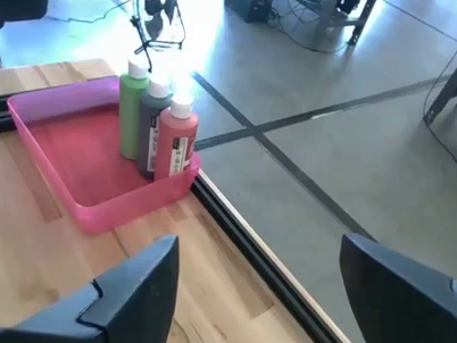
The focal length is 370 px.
Q1. To get the red bottle at column 179, row 119 farther from the gripper, should someone slide it left or right in the camera image?
A1. left

Q2. Does the green bottle at column 135, row 80 fall inside the left half of the frame?
A2. yes

Q3. If this photo were flipped horizontally, would the green bottle at column 135, row 80 appear on the right or left side of the gripper?
A3. right

